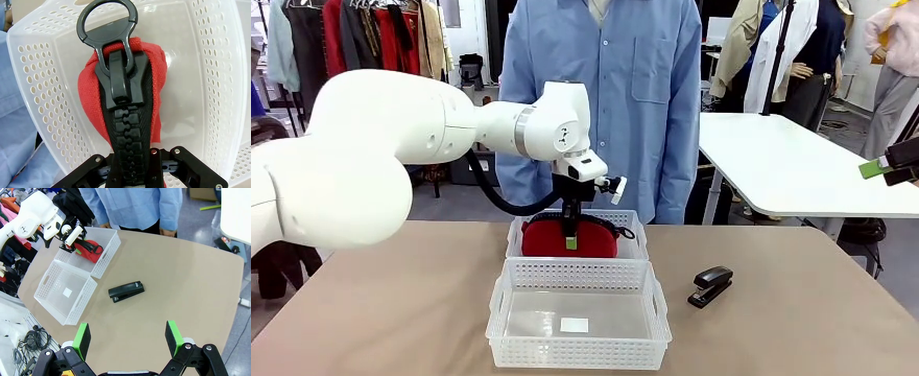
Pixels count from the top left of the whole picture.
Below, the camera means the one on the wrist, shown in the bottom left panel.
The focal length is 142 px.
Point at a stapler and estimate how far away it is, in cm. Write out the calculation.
Pixel: (126, 291)
Edges: (109, 296), (143, 285)
Size in the image = sqrt((143 - 109)**2 + (296 - 285)**2) = 36 px
True size ~ 11.5 cm
Distance from the camera = focal length * true size / size in the image = 142 * 11.5 / 36 = 45.4 cm
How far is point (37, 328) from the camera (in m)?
0.772
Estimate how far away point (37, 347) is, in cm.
72.4
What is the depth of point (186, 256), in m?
0.477
